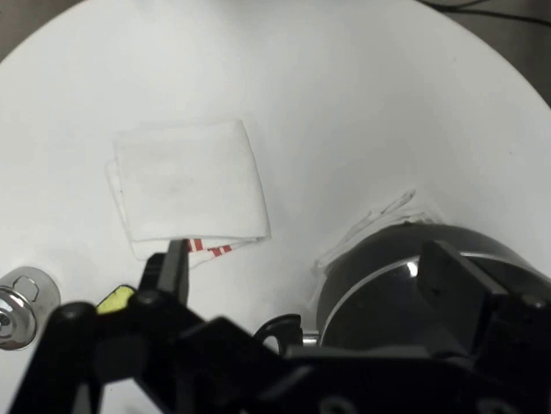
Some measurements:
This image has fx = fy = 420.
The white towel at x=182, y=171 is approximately nineteen centimetres in width.
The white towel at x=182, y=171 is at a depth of fifty-two centimetres.
